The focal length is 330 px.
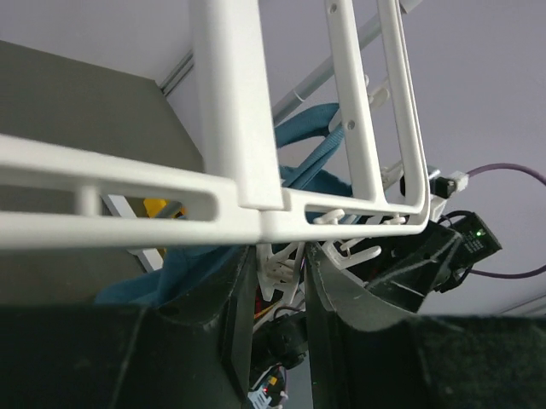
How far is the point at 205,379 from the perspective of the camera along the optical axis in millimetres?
62

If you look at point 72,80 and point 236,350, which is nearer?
point 236,350

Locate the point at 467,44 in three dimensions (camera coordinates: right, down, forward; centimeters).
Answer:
(40.3, -33.9, 69.7)

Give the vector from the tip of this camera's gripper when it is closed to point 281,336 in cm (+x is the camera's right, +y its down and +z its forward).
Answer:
(0.6, 21.5, 44.1)

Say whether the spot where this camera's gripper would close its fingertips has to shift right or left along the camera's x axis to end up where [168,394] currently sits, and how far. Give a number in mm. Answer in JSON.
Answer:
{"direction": "left", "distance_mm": 17}

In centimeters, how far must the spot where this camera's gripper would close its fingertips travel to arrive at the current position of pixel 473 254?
34.6

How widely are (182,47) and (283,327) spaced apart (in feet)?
2.57

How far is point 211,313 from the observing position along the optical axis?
0.07 meters

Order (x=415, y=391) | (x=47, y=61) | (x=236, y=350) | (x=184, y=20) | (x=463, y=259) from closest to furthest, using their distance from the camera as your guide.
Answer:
1. (x=415, y=391)
2. (x=236, y=350)
3. (x=463, y=259)
4. (x=47, y=61)
5. (x=184, y=20)

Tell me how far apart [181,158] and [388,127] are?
53.0 centimetres

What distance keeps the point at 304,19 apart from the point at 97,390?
92.8cm

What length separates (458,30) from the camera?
0.70 m

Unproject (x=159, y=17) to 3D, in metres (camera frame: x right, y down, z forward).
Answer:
(-0.281, -0.449, 0.789)

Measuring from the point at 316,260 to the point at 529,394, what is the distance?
0.09 metres

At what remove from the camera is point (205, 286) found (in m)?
0.09

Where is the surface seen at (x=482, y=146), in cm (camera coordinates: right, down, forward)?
(44.5, -12.8, 71.6)

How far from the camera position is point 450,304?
0.79 m

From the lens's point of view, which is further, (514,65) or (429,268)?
(514,65)

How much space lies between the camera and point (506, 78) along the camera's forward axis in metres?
0.68

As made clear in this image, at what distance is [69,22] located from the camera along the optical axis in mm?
678

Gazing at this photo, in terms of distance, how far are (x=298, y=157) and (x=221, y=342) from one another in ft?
2.71

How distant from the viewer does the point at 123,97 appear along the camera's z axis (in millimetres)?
832

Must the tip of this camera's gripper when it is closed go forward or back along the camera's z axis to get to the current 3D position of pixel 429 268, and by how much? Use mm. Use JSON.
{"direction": "forward", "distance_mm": 192}

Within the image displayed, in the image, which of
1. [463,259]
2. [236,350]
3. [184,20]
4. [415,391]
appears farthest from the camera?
[184,20]

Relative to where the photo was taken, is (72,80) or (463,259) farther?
(72,80)

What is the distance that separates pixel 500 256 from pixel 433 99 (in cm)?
38.0

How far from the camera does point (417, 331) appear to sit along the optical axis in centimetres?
3.3
